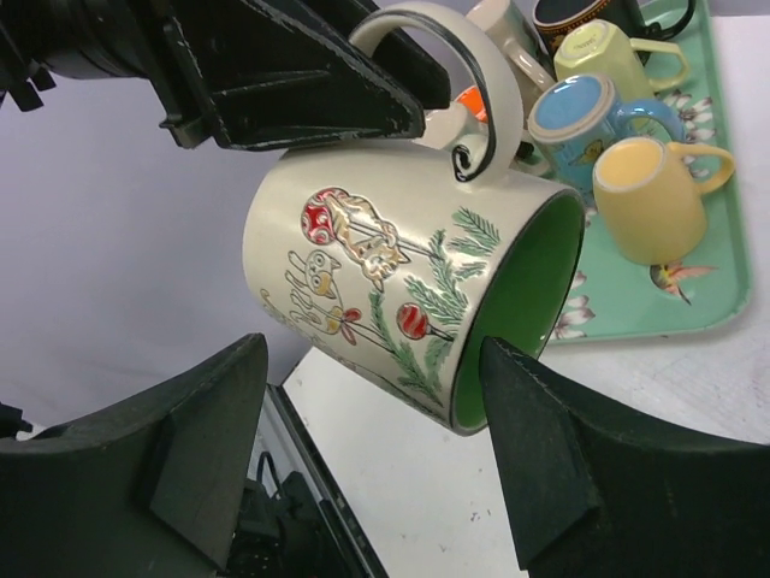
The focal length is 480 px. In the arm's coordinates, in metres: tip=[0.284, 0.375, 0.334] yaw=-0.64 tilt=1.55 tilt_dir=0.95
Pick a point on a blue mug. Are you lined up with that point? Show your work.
Blue mug: pixel (579, 117)
Going straight down, the gripper lands at: (400, 364)
Error right in the picture ~ 0.071 m
Error up in the picture ~ 0.312 m
Picture right, in the arm's axes = (cos(yaw), sin(yaw)) = (cos(-0.64), sin(-0.64)) = (0.802, -0.597)
Picture up, in the arm's axes = (-sin(yaw), cos(yaw)) = (0.597, 0.802)
Move = error right * picture right + error up * picture up = 0.071 * (0.802, -0.597) + 0.312 * (0.597, 0.802) = (0.243, 0.208) m
Target = tip + move = (0.284, 0.375) + (0.243, 0.208) = (0.527, 0.583) m
Distance to move = sqrt(0.243**2 + 0.208**2) = 0.320 m
Lined up (within 0.02 m)? 0.320 >= 0.02, so no
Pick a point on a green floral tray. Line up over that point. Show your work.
Green floral tray: pixel (621, 300)
Going straight down, the gripper lands at: (400, 364)
Error right in the picture ~ 0.033 m
Error up in the picture ~ 0.190 m
Picture right, in the arm's axes = (cos(yaw), sin(yaw)) = (cos(-0.64), sin(-0.64)) = (0.802, -0.597)
Picture up, in the arm's axes = (-sin(yaw), cos(yaw)) = (0.597, 0.802)
Move = error right * picture right + error up * picture up = 0.033 * (0.802, -0.597) + 0.190 * (0.597, 0.802) = (0.140, 0.133) m
Target = tip + move = (0.284, 0.375) + (0.140, 0.133) = (0.424, 0.508) m
Distance to move = sqrt(0.140**2 + 0.133**2) = 0.193 m
Lined up already (within 0.02 m)? 0.193 >= 0.02, so no
